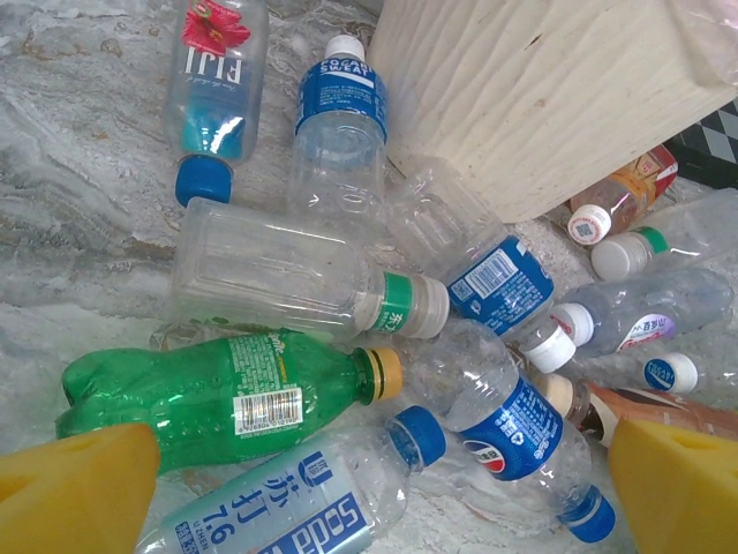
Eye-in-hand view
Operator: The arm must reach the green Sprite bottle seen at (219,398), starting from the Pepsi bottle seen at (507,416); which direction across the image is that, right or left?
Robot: Left.
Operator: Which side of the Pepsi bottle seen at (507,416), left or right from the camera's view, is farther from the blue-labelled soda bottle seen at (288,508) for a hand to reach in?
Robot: Right.
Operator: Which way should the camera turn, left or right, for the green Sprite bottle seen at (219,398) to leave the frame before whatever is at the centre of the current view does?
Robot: Right.
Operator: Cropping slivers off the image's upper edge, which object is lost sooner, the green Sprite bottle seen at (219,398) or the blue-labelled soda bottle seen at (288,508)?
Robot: The green Sprite bottle.
